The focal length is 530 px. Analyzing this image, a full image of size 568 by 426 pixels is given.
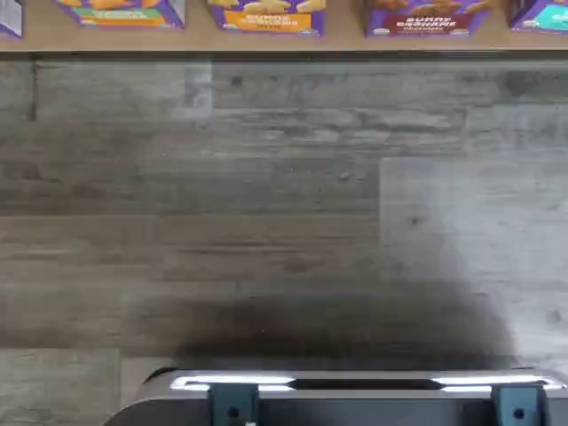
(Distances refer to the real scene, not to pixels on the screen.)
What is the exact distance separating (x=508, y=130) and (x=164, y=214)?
1.708ft

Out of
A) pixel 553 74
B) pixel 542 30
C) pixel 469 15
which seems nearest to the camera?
pixel 469 15

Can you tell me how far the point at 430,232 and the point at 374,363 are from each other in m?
0.21

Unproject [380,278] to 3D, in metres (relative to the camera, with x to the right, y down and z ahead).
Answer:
(0.131, 0.082, 0.791)

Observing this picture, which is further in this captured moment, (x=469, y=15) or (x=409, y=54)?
(x=409, y=54)

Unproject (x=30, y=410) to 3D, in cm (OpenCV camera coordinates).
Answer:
(-39.1, 28.1, 80.5)

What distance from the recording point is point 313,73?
0.79m

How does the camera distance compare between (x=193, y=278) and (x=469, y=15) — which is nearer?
(x=469, y=15)

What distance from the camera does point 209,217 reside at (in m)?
0.80

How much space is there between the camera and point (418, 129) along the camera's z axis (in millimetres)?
788

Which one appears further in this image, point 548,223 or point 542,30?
point 548,223

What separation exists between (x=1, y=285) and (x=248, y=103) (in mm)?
457

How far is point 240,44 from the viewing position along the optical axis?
727 mm

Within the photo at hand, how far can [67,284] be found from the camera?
0.80 meters

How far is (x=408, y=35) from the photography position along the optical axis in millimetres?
704

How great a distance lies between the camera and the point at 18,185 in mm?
802

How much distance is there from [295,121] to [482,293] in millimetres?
373

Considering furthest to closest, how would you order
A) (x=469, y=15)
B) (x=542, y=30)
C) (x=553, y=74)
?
(x=553, y=74)
(x=542, y=30)
(x=469, y=15)

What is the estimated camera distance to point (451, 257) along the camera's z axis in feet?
2.58

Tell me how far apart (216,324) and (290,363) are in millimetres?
125

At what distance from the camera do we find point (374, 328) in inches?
31.16

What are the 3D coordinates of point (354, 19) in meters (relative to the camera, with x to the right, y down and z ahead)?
(0.084, -0.273, 0.723)

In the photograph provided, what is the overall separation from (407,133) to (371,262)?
0.20m
